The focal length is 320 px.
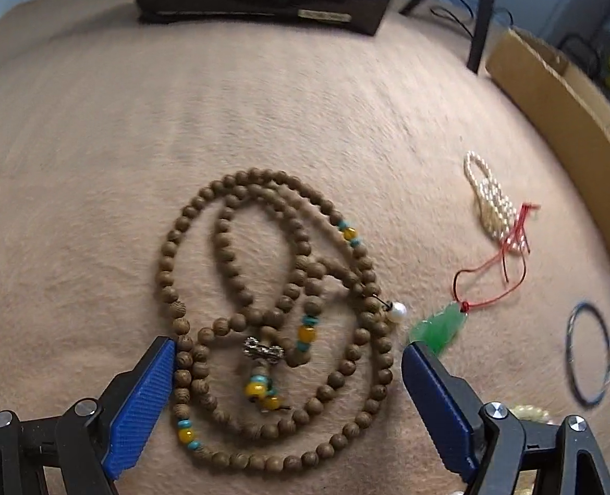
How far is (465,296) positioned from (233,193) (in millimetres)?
121

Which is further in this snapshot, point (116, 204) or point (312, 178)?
point (312, 178)

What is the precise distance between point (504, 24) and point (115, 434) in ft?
2.982

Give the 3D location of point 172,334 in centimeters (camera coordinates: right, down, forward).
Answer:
(-5.0, 3.3, 11.3)

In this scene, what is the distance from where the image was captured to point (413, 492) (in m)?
0.099

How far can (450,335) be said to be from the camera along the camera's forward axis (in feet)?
0.421

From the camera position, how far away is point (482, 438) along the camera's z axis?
6.3 centimetres

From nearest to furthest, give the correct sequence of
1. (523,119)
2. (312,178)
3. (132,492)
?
1. (132,492)
2. (312,178)
3. (523,119)

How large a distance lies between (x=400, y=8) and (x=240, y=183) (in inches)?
14.95

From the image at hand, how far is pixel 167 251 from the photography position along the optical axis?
0.124 m

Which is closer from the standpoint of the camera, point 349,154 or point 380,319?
point 380,319

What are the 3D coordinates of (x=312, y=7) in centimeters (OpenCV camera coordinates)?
(1.0, -21.4, 22.8)

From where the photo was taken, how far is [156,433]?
0.312 ft

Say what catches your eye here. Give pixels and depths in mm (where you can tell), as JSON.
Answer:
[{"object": "coiled wooden bead necklace", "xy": [271, 314]}, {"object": "jade pendant", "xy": [440, 330], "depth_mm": 128}]

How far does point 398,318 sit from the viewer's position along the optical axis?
0.130 m

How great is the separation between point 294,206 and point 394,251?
5.1 cm

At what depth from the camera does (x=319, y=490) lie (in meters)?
0.096

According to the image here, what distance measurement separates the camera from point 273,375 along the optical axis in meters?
0.113
